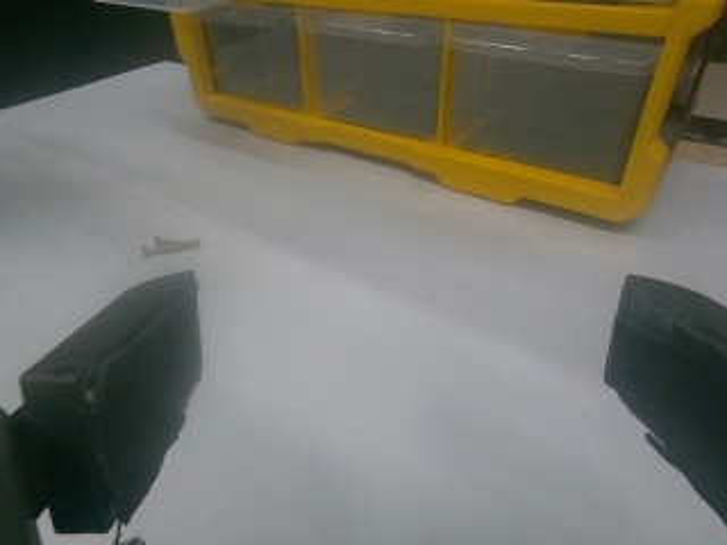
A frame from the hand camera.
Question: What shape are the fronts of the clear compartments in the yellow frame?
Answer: Roughly rectangular

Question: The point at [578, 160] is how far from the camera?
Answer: The camera's distance to the point at [578, 160] comes out to 0.300 m.

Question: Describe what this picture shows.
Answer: Two dark gripper fingers reach over a white surface where a couple of small screws lie in front of a yellow organiser with clear drawers.

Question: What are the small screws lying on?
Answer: A white surface

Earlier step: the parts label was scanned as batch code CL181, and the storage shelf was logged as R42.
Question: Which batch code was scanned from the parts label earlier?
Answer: The batch code scanned from the parts label was CL181.

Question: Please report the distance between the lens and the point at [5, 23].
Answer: By my estimate, the point at [5, 23] is 0.523 m from the camera.

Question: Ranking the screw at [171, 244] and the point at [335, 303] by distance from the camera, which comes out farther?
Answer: Ranking the screw at [171, 244] and the point at [335, 303] by depth, the farther comes out as the screw at [171, 244].

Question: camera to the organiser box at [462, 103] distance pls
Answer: From where the picture was taken, the organiser box at [462, 103] is about 0.326 m away.

